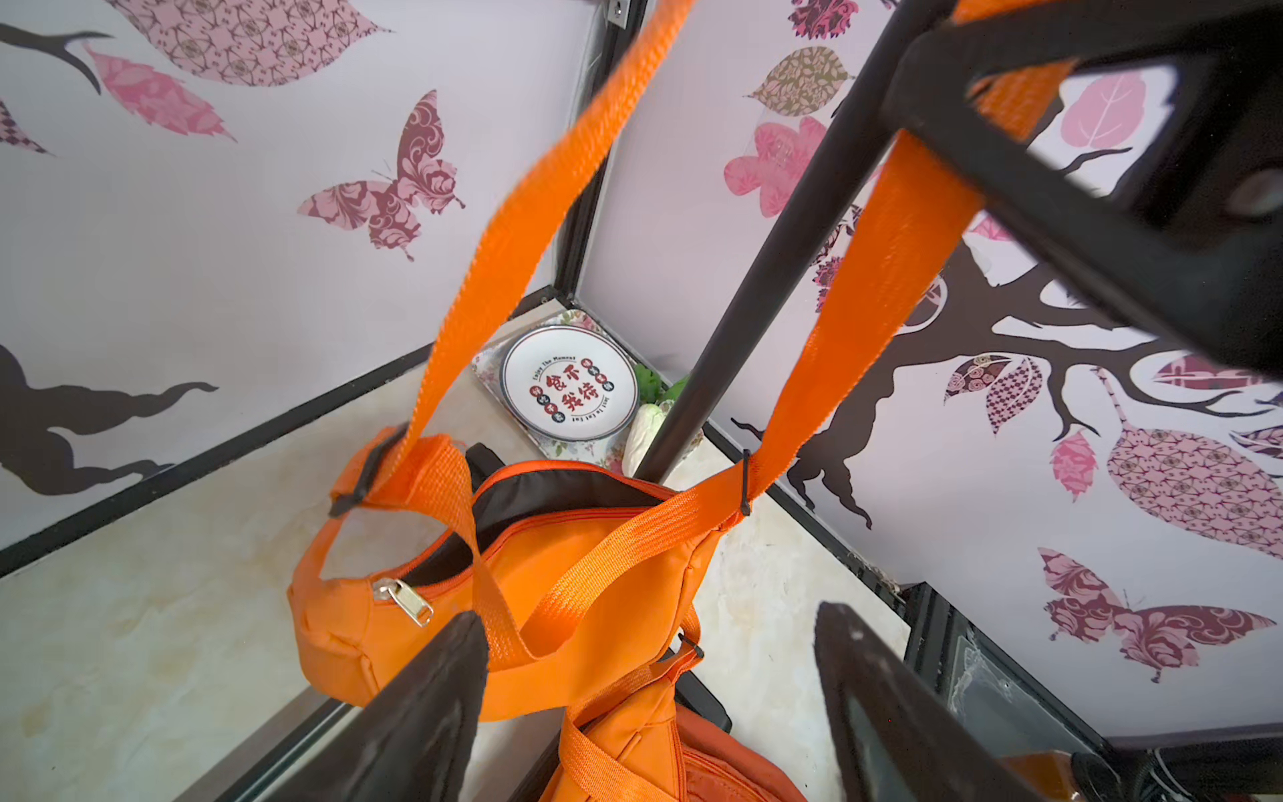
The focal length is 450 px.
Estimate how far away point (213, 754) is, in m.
0.344
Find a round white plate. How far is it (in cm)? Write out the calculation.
Location: (568, 379)
Edge pixels: (500, 383), (636, 383)
Span in pixels = 636 - 500 = 136 px
True span ≈ 20.1 cm
Distance from the camera = focal length * true span / span in pixels = 450 * 20.1 / 136 = 66.5 cm
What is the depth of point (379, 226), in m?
0.500
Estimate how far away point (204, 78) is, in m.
0.322
